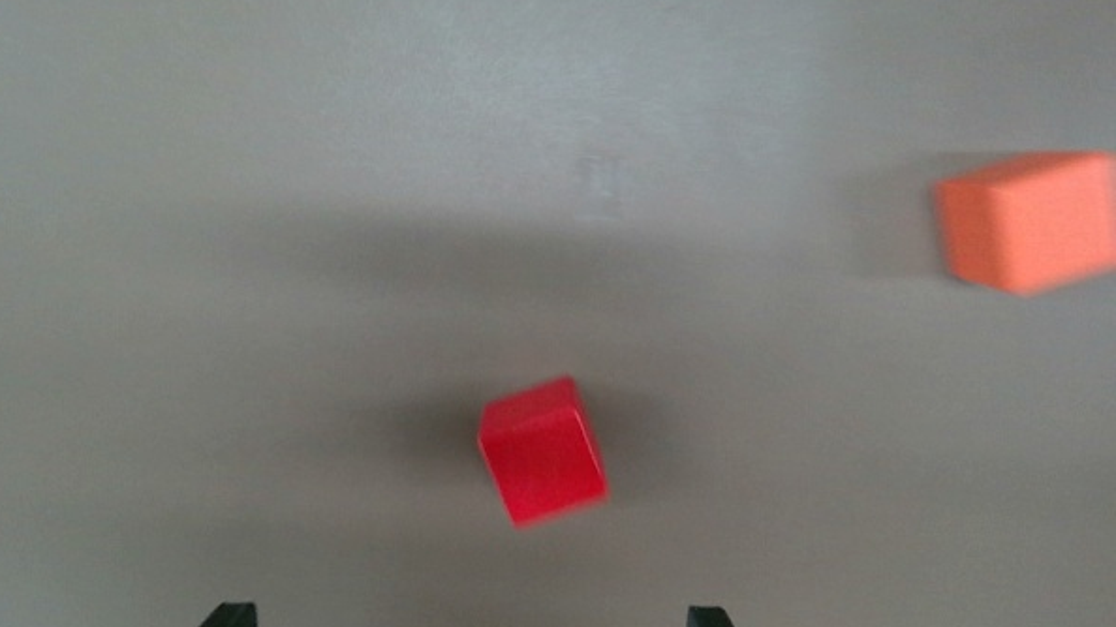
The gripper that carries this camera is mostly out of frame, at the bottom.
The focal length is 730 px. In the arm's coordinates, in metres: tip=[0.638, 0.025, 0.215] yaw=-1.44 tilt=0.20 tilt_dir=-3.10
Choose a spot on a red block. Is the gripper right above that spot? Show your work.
Red block: at (538, 443)
Going straight down, the gripper lands at: (506, 353)
Offset right in the picture ≈ 0.015 m
Offset up in the picture ≈ -0.029 m
Picture right, in the arm's axes = (cos(yaw), sin(yaw)) = (cos(-1.44), sin(-1.44)) = (0.130, -0.991)
Picture up, in the arm's axes = (-sin(yaw), cos(yaw)) = (0.991, 0.130)
Move = offset right × picture right + offset up × picture up = 0.015 × (0.130, -0.991) + (-0.029) × (0.991, 0.130) = (-0.027, -0.019) m
Target = tip + move = (0.638, 0.025) + (-0.027, -0.019) = (0.611, 0.006) m
Distance to move = √((-0.027)² + (-0.019)²) = 0.033 m
Lined up (within 0.02 m)? 0.033 ≥ 0.02, so no
